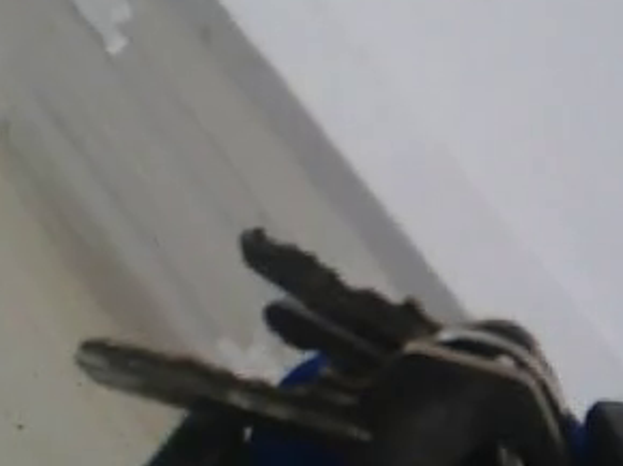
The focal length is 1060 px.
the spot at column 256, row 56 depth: 0.21 m
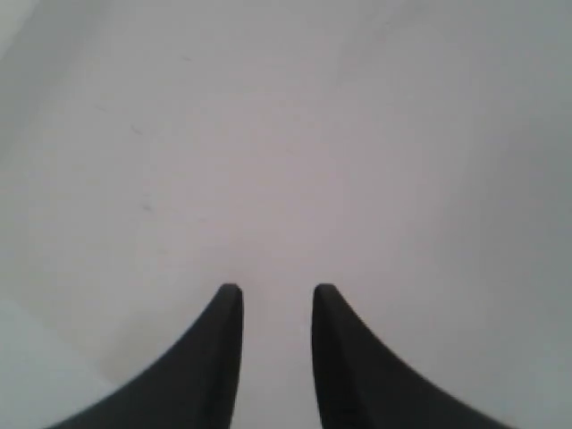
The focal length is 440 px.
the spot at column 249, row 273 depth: 0.39 m
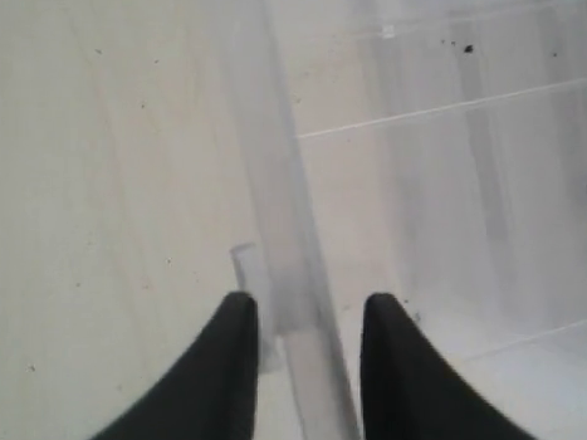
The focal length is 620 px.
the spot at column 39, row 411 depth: 0.28 m
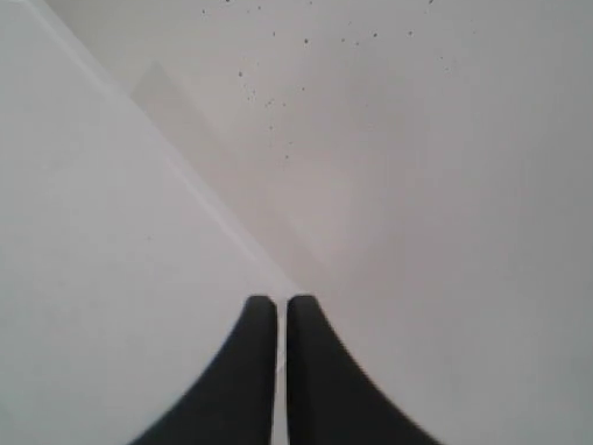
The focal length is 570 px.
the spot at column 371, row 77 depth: 0.43 m
